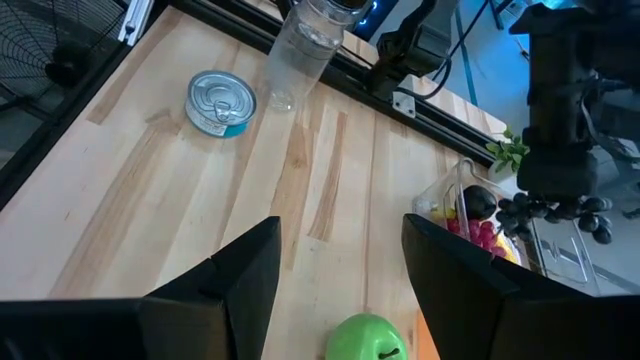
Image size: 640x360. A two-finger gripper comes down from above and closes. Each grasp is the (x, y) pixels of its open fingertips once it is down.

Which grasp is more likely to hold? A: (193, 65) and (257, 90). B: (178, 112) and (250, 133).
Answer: B

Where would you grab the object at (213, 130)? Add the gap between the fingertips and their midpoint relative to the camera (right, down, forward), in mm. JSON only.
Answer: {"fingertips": [[180, 109], [251, 128]], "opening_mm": 90, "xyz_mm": [-130, -74, 417]}

